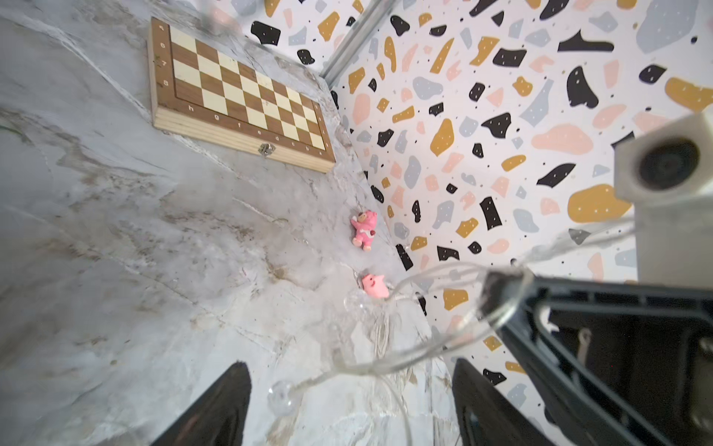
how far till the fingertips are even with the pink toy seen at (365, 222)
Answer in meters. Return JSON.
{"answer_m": 0.316}
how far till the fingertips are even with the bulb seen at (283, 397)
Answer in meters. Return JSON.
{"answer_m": 0.090}
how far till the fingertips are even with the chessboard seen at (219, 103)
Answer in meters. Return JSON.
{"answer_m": 0.263}
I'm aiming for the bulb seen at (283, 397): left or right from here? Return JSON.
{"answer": "left"}
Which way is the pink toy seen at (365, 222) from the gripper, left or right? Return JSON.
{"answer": "right"}
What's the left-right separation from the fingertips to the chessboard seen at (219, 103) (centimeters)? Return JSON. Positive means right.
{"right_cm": -15.6}
